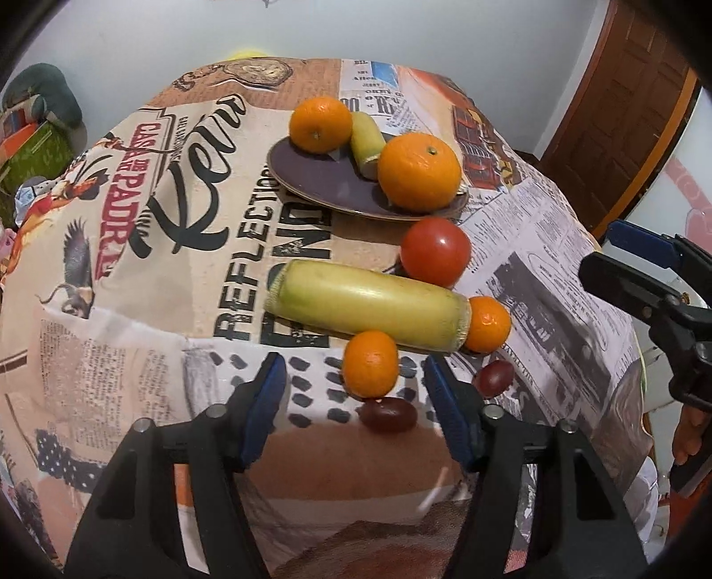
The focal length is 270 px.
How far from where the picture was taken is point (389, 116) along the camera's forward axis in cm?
34.3

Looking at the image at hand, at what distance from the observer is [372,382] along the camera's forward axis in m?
0.122

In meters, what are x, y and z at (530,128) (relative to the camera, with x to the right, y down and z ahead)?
(1.306, -1.194, 1.489)

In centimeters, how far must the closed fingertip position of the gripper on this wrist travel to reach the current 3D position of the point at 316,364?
2.7

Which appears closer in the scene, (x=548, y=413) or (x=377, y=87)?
(x=548, y=413)

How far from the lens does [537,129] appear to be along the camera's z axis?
150.5 centimetres

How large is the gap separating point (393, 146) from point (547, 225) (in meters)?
0.222

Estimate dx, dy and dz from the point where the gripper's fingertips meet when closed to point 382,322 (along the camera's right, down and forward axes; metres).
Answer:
(0.013, -0.017, 0.009)

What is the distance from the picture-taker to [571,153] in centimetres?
135.7

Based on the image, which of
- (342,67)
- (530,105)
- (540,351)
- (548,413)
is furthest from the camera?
(530,105)

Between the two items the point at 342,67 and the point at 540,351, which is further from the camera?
the point at 342,67

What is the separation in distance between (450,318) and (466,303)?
0.051 ft

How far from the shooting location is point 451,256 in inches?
6.26

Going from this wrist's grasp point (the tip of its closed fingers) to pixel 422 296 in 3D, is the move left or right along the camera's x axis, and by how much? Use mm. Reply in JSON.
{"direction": "right", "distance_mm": 35}

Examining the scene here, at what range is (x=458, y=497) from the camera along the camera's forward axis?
0.103 m

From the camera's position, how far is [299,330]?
155mm

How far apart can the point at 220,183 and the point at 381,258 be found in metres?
0.162

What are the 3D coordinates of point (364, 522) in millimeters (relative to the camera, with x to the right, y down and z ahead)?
(4, 111, 93)

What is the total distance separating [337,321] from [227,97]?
0.350 m

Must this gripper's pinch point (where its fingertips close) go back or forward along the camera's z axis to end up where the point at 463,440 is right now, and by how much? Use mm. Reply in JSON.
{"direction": "back", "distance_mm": 63}

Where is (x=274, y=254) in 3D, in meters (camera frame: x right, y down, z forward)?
(-0.057, -0.022, 0.182)

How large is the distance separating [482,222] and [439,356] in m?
0.181

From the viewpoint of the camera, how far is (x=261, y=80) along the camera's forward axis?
33.9cm

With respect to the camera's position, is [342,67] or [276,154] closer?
[276,154]

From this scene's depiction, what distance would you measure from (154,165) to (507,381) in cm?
36.7

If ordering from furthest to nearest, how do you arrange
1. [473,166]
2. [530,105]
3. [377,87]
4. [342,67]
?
1. [530,105]
2. [342,67]
3. [377,87]
4. [473,166]

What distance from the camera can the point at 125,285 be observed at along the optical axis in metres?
0.133
